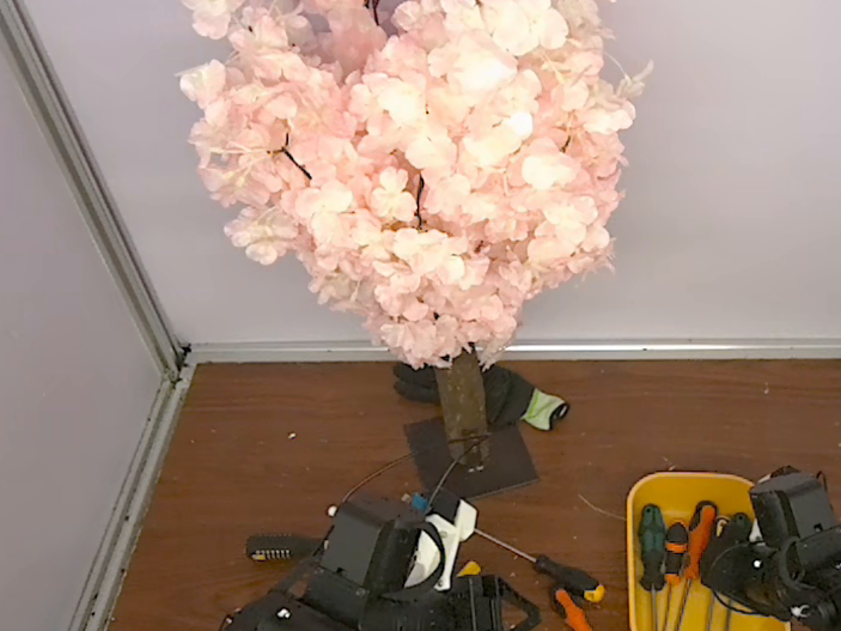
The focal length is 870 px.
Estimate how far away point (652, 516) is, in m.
1.02
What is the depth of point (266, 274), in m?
0.74
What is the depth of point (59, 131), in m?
0.97
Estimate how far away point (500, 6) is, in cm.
53.9
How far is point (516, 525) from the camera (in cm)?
105.8
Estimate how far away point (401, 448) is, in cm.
114.0
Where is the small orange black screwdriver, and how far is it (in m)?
(675, 546), 1.003 m
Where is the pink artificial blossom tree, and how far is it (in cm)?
(437, 135), 62.3 cm
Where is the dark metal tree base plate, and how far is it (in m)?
(506, 463), 1.113 m
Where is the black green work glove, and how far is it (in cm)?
(511, 400), 115.7 cm
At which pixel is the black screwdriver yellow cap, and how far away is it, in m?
(595, 594), 0.966 m
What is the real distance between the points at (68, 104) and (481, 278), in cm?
62.3
